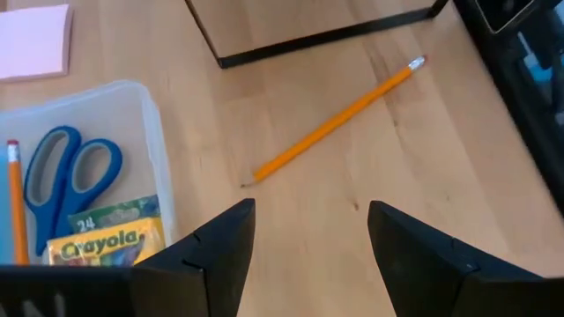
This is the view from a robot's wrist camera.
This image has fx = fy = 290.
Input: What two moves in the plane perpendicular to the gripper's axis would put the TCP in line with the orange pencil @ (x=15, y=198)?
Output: The in-plane displacement from the gripper axis to the orange pencil @ (x=15, y=198) amounts to 21.9 cm left and 4.6 cm down.
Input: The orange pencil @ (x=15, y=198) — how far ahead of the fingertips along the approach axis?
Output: 9.9 cm in the pointing direction.
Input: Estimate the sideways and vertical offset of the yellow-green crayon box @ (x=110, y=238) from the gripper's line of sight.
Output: The move is 12.4 cm left and 5.5 cm down.
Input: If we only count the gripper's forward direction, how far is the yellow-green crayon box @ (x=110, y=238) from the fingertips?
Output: Close to 6.0 cm.
